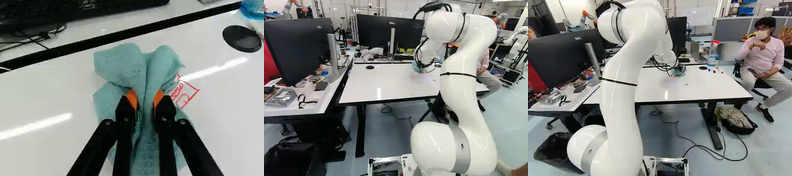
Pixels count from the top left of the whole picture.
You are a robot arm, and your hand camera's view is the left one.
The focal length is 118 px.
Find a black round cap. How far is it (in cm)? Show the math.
Pixel: (242, 39)
Opposite edges: (222, 33), (260, 44)
Apparent span = sqrt((260 - 222)^2 + (44 - 33)^2) = 40 px
Physical span ≈ 9.0 cm
Depth = focal length * physical span / apparent span = 118 * 9.0 / 40 = 26.6 cm
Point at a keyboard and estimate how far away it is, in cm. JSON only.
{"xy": [81, 3], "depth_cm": 29.9}
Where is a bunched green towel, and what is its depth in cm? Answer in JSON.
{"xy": [131, 65], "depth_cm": 18.0}
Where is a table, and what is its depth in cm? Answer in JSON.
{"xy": [42, 92], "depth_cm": 21.8}
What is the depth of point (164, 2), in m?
0.328
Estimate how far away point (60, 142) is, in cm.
17.9
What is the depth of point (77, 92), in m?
0.219
